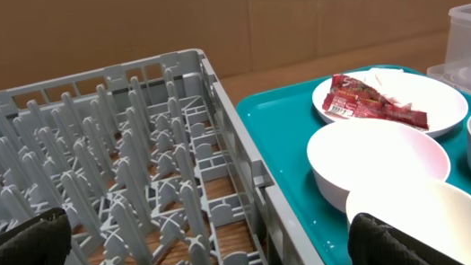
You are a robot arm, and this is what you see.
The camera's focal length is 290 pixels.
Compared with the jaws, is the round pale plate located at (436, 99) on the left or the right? right
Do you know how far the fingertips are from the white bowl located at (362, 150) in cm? 27.6 centimeters
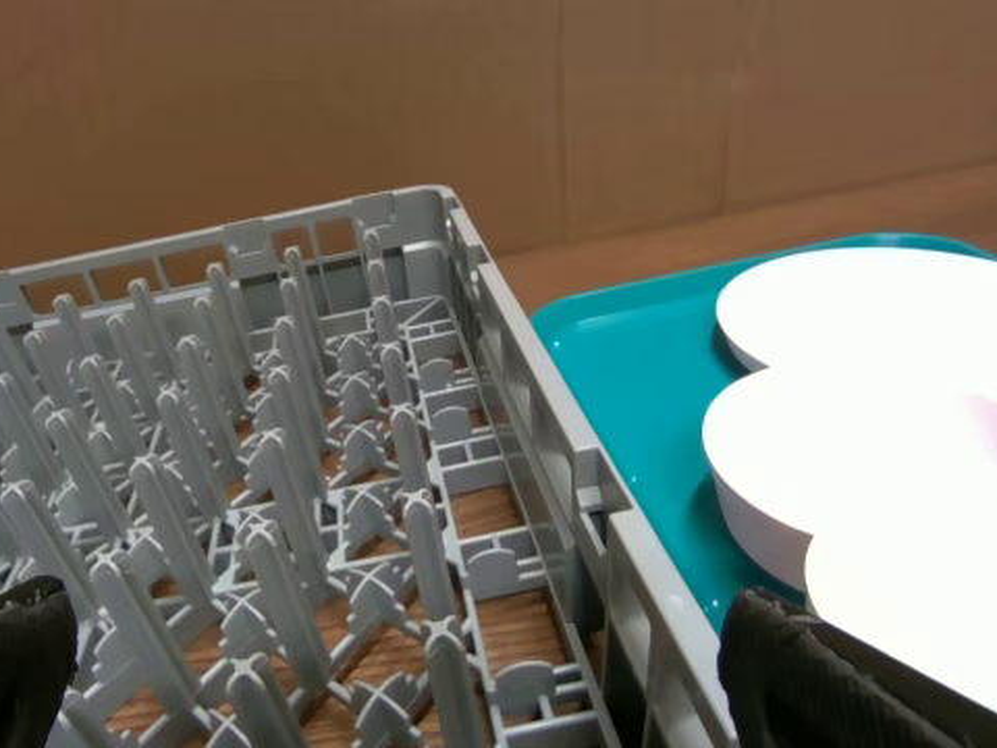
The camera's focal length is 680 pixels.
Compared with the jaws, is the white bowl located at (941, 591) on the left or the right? right
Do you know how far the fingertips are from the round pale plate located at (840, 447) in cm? 28.3 centimeters
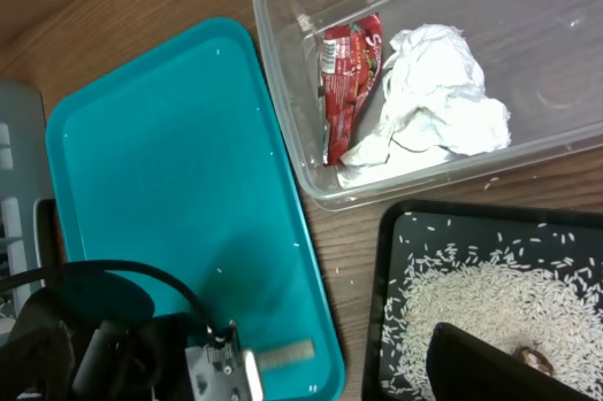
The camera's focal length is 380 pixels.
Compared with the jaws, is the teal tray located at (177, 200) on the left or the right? left
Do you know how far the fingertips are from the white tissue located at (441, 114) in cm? 27.4 centimeters
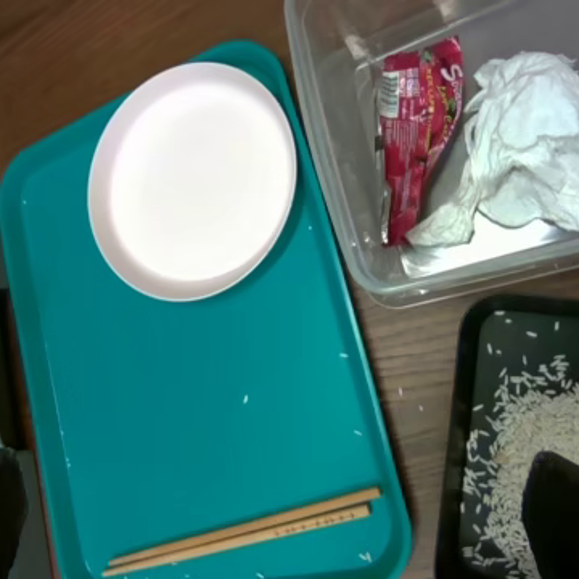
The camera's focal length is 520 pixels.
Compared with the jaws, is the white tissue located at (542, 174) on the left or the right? right
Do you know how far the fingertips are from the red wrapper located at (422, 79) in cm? 31.3 centimeters
